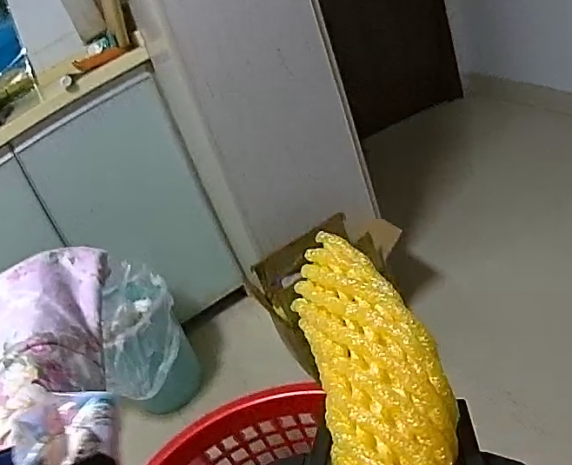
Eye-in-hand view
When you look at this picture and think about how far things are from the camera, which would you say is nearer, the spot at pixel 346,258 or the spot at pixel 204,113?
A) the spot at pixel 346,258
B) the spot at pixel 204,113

A)

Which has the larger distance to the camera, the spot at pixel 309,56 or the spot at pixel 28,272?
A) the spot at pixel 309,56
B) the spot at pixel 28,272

A)

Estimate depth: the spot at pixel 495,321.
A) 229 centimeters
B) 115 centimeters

B)

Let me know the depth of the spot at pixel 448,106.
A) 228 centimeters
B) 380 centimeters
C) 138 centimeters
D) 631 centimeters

A)

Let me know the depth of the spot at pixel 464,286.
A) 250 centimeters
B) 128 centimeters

B)

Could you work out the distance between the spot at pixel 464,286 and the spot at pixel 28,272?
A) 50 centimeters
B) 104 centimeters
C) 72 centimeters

B)

